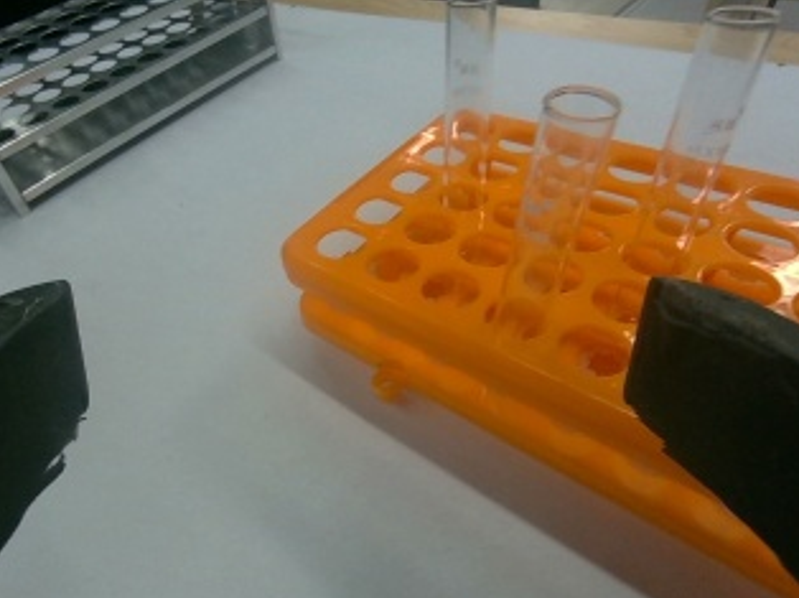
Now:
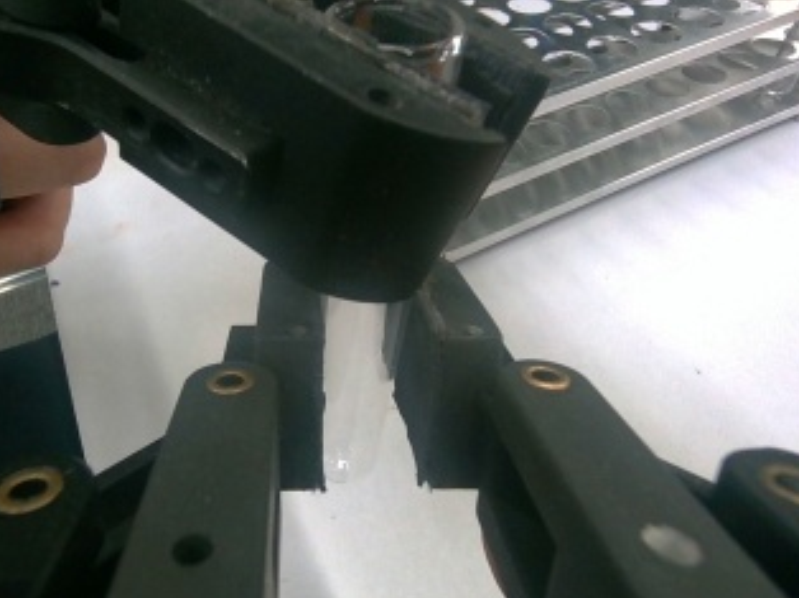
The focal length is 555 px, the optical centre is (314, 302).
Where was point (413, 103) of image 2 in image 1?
moved
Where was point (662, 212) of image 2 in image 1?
[184, 133]
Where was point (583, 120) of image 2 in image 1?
[85, 87]
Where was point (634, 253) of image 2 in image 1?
[161, 159]
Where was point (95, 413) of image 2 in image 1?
out of view
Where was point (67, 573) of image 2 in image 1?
on the gripper
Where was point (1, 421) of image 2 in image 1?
out of view
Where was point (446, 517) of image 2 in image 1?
hidden
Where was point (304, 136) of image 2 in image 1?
moved
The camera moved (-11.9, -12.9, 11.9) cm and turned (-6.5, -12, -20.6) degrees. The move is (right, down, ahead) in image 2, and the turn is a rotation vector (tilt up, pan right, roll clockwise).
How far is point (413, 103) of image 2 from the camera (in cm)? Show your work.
In image 1: it moved, so can't triangulate
Depth ≈ 5.5 cm
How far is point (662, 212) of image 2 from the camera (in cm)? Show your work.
In image 1: (184, 133)
Lens distortion: small
Without the rotation = (184, 133) rotated by (6.5, 12, 20.6) degrees = (378, 50)
Disparity in x = 378 − 662 = -284 px
Pixels from centre = 378 − 314 = 64 px
Depth = (focal length × move right − pixels from centre × move ahead) ÷ disparity = (555 × (-11.9) − 64 × 11.9) ÷ (-284) = (-6604.5 − 761.6) ÷ (-284) = -7366.1 ÷ (-284) = 25.9 cm
